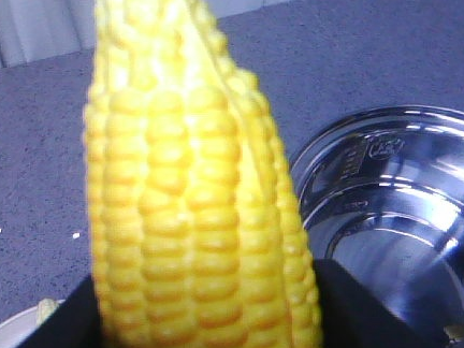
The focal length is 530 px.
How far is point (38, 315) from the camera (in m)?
0.427
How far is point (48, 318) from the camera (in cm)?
8.9
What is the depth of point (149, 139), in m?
0.085
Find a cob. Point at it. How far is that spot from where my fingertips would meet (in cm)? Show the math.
Where the fingertips would meet: at (214, 296), depth: about 12.0 cm
Cob: at (205, 287), depth: about 8.2 cm
Ahead = object depth - fingertip depth = 8.2 - 12.0 = -3.8 cm
Right of the fingertips: about -0.1 cm
Down from the fingertips: about -1.1 cm
Total distance = sqrt(ahead^2 + right^2 + down^2) = sqrt((-3.8)^2 + (-0.1)^2 + (-1.1)^2) = 4.0 cm
